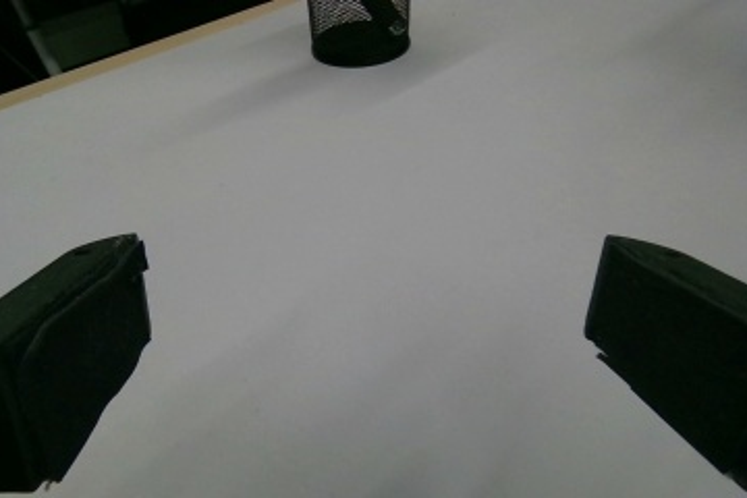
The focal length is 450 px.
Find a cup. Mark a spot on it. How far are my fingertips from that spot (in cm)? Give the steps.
Where the fingertips would meet: at (376, 257), depth ≈ 11.2 cm
Cup: at (360, 30), depth ≈ 36.8 cm
Forward = object depth - fingertip depth = 36.8 - 11.2 = 25.6 cm
Right of the fingertips ≈ 0.9 cm
Down from the fingertips ≈ -18.2 cm
Straight-line distance = sqrt(forward^2 + right^2 + down^2) = sqrt(25.6^2 + 0.9^2 + (-18.2)^2) = 31.4 cm
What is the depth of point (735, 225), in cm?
20.5
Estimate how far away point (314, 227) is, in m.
0.228
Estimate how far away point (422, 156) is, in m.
0.263
